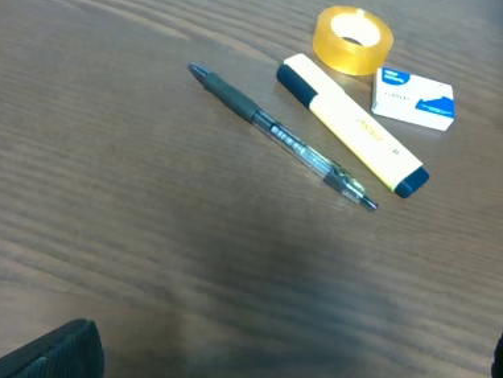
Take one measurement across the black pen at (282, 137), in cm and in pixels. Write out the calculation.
Real size ≈ 14.4 cm
Edges: (189, 67), (376, 207)
Apparent size = sqrt((376 - 189)^2 + (207 - 67)^2) = 234 px
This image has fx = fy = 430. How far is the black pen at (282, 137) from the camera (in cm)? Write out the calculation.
Depth = focal length * real size / apparent size = 430 * 14.4 / 234 = 26.5 cm
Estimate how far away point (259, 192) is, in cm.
23.4
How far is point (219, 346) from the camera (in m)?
0.187
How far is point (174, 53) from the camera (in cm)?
27.7
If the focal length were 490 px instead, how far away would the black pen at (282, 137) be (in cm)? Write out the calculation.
Depth = focal length * real size / apparent size = 490 * 14.4 / 234 = 30.2 cm
